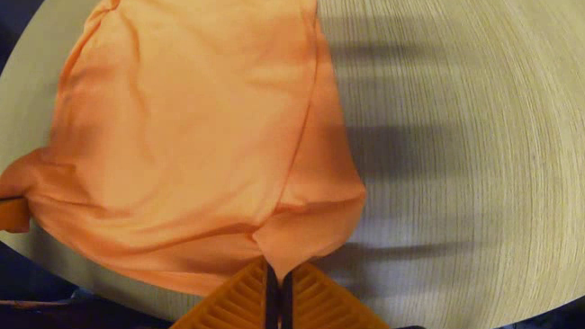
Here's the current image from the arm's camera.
[INFO] lens-to-spot at [388, 90] distance: 0.17 meters.
[INFO] depth of the spot at [417, 322]: 0.14 meters.
[INFO] the spot at [340, 292] camera depth: 0.11 meters.
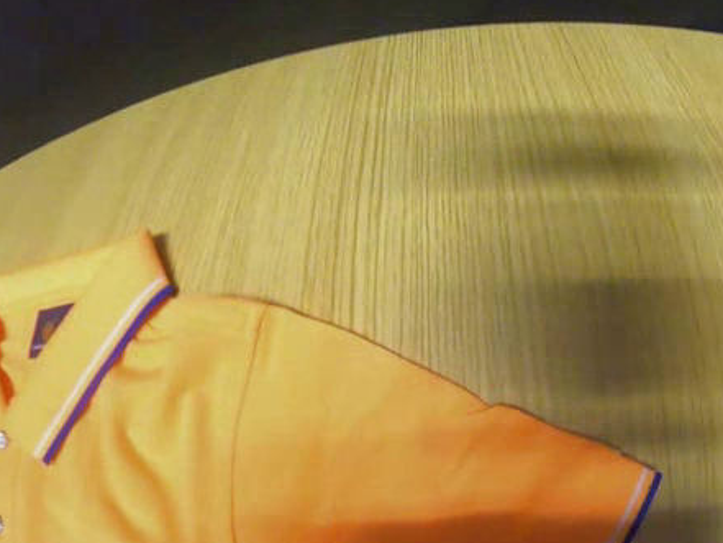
[INFO] lens-to-spot at [664, 102] distance: 0.21 meters.
[INFO] depth of the spot at [105, 163]: 0.31 meters.
[INFO] the spot at [120, 302] camera depth: 0.22 meters.
